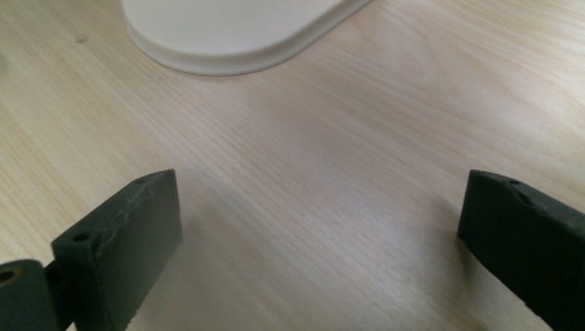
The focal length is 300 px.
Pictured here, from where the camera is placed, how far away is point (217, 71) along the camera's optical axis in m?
0.135

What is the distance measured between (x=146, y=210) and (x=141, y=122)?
2.67 inches

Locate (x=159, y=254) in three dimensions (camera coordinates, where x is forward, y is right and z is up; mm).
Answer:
(76, -34, -23)

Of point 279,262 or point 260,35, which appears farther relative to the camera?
point 260,35

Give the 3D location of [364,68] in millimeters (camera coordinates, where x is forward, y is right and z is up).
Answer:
(136, 33, 44)

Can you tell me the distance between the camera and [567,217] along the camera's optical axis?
6.0cm

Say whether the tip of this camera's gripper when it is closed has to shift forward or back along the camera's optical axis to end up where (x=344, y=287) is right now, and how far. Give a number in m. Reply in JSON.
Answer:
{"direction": "back", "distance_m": 0.019}

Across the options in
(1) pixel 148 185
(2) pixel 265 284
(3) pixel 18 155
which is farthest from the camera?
(3) pixel 18 155

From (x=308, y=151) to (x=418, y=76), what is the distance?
0.063 meters

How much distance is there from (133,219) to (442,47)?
147mm

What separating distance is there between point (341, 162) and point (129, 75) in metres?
0.104

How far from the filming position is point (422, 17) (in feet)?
0.499

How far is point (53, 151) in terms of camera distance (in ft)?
0.386

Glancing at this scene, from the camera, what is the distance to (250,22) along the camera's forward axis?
14.2cm

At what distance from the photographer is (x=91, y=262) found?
0.170 feet

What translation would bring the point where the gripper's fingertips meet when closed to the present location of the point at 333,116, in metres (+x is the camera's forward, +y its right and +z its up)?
(0.011, 0.008, 0.027)

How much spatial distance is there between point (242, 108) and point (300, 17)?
0.183 ft

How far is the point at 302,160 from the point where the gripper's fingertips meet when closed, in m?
0.010

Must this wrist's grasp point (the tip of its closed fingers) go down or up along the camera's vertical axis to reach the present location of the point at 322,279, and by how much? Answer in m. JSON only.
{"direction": "down", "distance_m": 0.030}

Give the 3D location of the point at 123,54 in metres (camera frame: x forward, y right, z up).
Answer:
(0.142, -0.080, 0.053)

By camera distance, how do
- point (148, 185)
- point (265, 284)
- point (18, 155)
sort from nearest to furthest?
point (148, 185) < point (265, 284) < point (18, 155)

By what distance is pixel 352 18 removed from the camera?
0.152 meters

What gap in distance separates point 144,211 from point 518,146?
0.436ft

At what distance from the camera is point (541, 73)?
5.27 inches

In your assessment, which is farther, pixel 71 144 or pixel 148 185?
pixel 71 144

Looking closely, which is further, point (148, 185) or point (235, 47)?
point (235, 47)

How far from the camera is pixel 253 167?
11.3 centimetres
